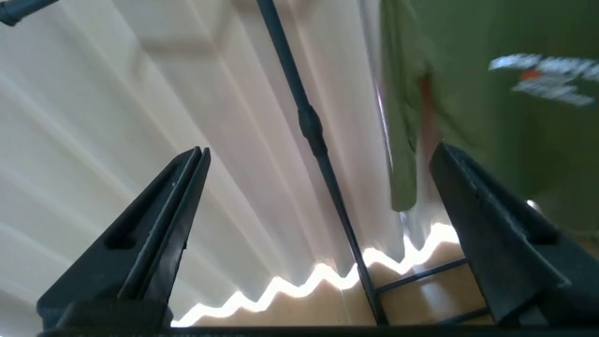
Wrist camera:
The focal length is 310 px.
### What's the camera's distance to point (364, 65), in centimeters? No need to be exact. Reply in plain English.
In camera coordinates, point (364, 65) has a depth of 63 cm.

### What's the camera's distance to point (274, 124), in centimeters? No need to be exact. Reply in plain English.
In camera coordinates, point (274, 124) has a depth of 69 cm.

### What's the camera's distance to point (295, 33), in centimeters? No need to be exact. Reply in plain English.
In camera coordinates, point (295, 33) has a depth of 60 cm.

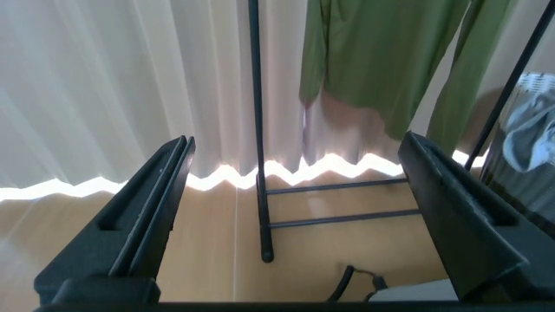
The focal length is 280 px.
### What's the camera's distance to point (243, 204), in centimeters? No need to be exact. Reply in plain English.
In camera coordinates, point (243, 204) has a depth of 111 cm.

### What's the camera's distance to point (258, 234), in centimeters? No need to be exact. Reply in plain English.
In camera coordinates, point (258, 234) has a depth of 101 cm.

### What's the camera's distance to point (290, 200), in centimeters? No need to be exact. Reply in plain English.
In camera coordinates, point (290, 200) has a depth of 111 cm.

